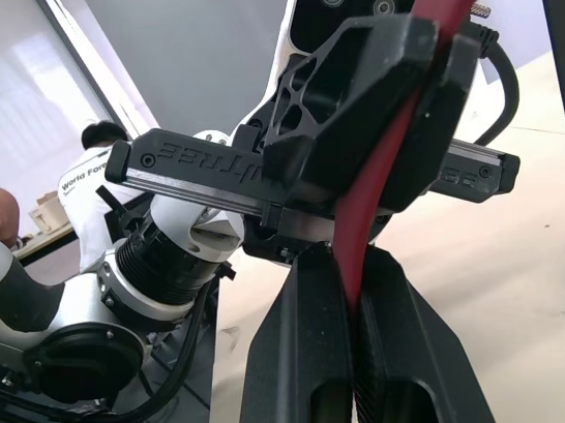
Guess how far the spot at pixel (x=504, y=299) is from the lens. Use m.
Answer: The camera's distance to the spot at pixel (x=504, y=299) comes out to 0.248 m.
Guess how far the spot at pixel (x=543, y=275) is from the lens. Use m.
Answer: The camera's distance to the spot at pixel (x=543, y=275) comes out to 0.249 m.
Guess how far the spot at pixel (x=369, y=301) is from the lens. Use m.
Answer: The camera's distance to the spot at pixel (x=369, y=301) comes out to 0.067 m.
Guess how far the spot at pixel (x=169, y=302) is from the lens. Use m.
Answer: The camera's distance to the spot at pixel (x=169, y=302) comes out to 0.257 m.
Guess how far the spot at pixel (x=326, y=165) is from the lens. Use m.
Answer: The camera's distance to the spot at pixel (x=326, y=165) comes out to 0.073 m.
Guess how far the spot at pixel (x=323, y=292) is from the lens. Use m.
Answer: The camera's distance to the spot at pixel (x=323, y=292) comes out to 0.068 m.
